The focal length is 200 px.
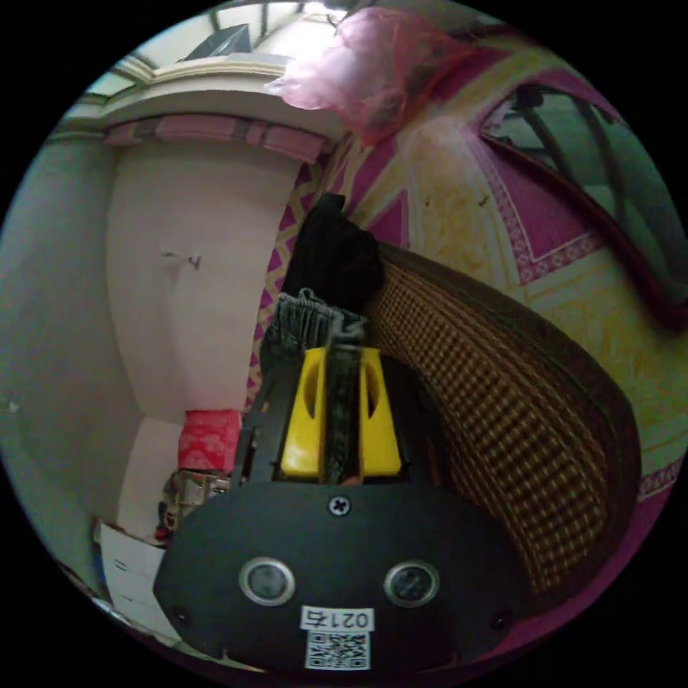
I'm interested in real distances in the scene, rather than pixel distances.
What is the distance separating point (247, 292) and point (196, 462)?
302.5 centimetres

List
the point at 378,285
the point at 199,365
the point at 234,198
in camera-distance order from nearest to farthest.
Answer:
1. the point at 378,285
2. the point at 234,198
3. the point at 199,365

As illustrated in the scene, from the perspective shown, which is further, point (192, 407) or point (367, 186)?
point (192, 407)

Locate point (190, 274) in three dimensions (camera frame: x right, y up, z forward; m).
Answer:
(-1.790, 0.854, 1.834)

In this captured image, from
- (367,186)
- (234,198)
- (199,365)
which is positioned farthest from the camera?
(199,365)

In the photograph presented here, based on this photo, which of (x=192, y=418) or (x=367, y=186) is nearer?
(x=367, y=186)

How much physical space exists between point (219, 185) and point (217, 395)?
10.419 feet

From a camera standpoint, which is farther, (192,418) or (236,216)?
(192,418)

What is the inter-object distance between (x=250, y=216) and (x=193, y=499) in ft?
14.457

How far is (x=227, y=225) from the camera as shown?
66.56 inches

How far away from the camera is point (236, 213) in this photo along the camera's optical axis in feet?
5.410

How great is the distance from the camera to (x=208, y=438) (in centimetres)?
296.1

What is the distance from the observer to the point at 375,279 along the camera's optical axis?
34.3 cm

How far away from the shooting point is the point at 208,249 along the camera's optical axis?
175.7cm

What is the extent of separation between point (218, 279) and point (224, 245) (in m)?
0.408

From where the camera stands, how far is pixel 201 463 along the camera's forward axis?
2631mm

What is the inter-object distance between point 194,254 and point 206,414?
115.27 inches

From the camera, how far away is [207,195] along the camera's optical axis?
4.571 ft

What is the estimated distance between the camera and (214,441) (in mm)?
2962

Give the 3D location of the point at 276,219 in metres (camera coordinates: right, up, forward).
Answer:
(-0.745, 1.387, 1.842)

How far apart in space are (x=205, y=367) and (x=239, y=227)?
211.6cm

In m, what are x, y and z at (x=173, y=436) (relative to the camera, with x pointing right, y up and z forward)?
(-3.188, -1.615, 2.708)

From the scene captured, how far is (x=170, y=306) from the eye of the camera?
1923mm
